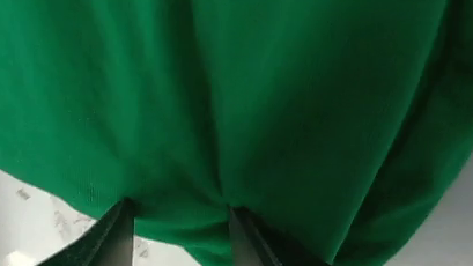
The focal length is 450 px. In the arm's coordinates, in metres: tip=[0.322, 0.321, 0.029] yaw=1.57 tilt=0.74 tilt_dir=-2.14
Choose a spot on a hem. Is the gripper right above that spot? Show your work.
Hem: at (176, 220)
Where the gripper would land: (186, 213)
Gap right in the picture: about -0.003 m
Gap up in the picture: about -0.003 m
Picture right, in the arm's axes = (cos(yaw), sin(yaw)) = (cos(1.57), sin(1.57)) = (0.001, 1.000)
Picture up, in the arm's axes = (-sin(yaw), cos(yaw)) = (-1.000, 0.001)
Move = gap right * picture right + gap up * picture up = -0.003 * (0.001, 1.000) + (-0.003) * (-1.000, 0.001) = (0.003, -0.003) m
New position = tip + move = (0.322, 0.321) + (0.003, -0.003) = (0.325, 0.318) m
Distance to move = sqrt(0.003^2 + (-0.003)^2) = 0.004 m
Lined up (within 0.02 m)? 0.004 < 0.02, so yes
